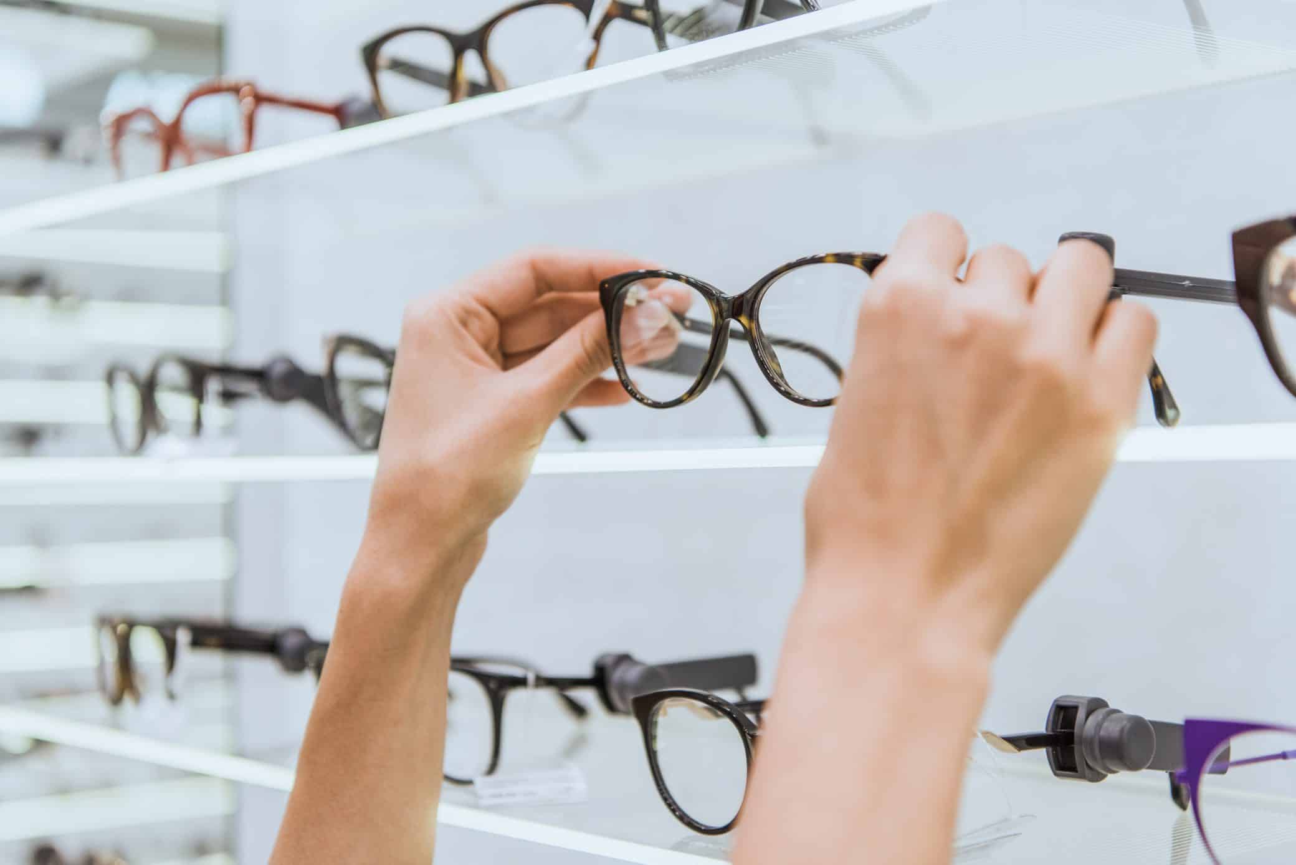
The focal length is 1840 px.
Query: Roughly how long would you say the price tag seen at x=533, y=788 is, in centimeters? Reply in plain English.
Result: The span of the price tag seen at x=533, y=788 along its longest direction is 4.2cm.
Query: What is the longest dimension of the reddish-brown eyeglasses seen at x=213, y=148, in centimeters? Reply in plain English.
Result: The span of the reddish-brown eyeglasses seen at x=213, y=148 along its longest direction is 12.7cm.
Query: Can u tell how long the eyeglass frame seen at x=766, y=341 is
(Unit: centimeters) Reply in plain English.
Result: The true length of the eyeglass frame seen at x=766, y=341, not its pixel size, is 18.6cm.
